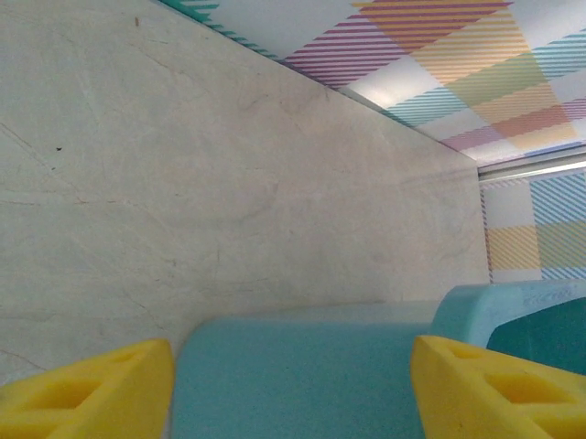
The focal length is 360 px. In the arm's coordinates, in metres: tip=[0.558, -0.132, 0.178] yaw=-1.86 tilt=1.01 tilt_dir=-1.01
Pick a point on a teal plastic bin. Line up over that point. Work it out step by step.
Teal plastic bin: at (316, 372)
Where the gripper would land: (87, 331)
Offset right in the image ≈ 0.056 m
Offset up in the image ≈ -0.015 m
Image right, in the arm's axes = (cos(yaw), sin(yaw)) = (cos(-1.86), sin(-1.86)) = (-0.285, -0.958)
Image up, in the arm's axes = (-sin(yaw), cos(yaw)) = (0.958, -0.285)
Move = offset right * image right + offset up * image up = 0.056 * (-0.285, -0.958) + (-0.015) * (0.958, -0.285) = (-0.030, -0.049) m
Goal = tip + move = (0.558, -0.132) + (-0.030, -0.049) = (0.528, -0.181) m
Length of the move = sqrt((-0.030)^2 + (-0.049)^2) = 0.057 m
Lined up to begin with (within 0.02 m)? 0.057 >= 0.02, so no
